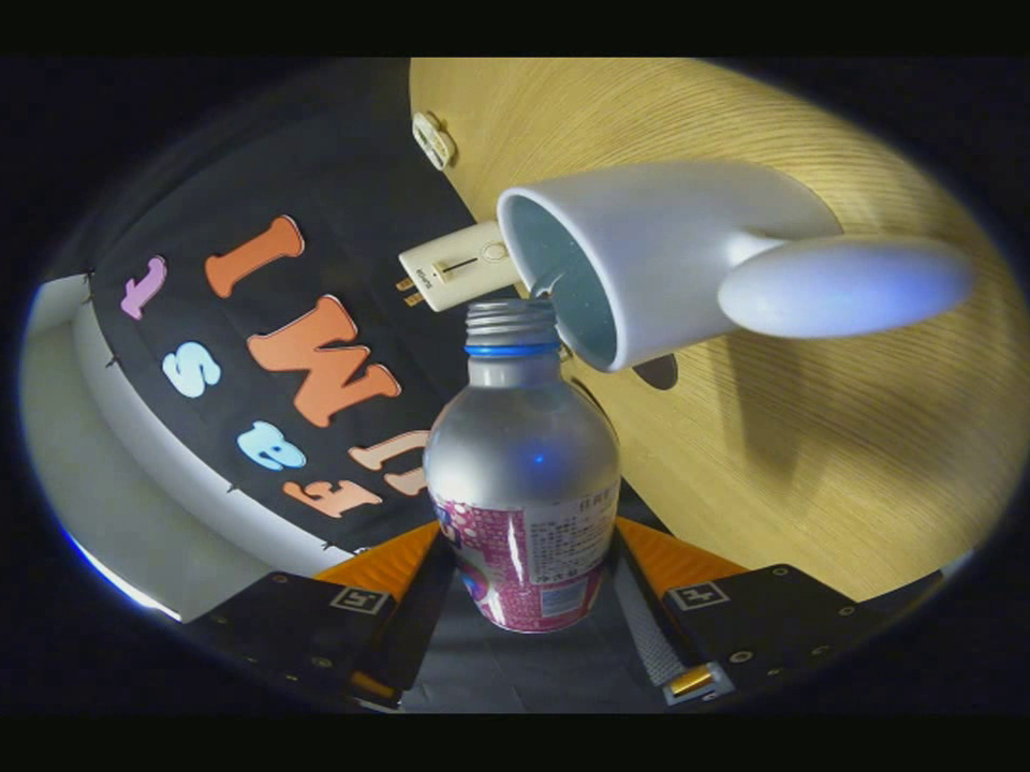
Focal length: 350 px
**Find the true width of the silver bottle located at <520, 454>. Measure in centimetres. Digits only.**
6.1

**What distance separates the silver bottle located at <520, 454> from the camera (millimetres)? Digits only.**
95

